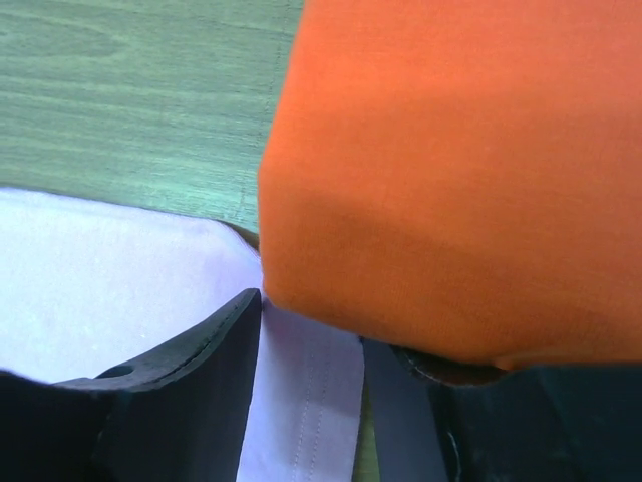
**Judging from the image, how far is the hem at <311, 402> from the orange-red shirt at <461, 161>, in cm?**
Somewhere around 12.1 centimeters.

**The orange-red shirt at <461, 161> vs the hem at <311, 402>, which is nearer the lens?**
The orange-red shirt.

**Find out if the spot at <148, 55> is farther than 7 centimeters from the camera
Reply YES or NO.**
YES

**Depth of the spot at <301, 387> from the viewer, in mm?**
The depth is 159 millimeters.

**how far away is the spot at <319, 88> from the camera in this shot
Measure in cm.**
Roughly 8.3 centimeters.

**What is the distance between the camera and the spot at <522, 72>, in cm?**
Around 6.6 centimeters.

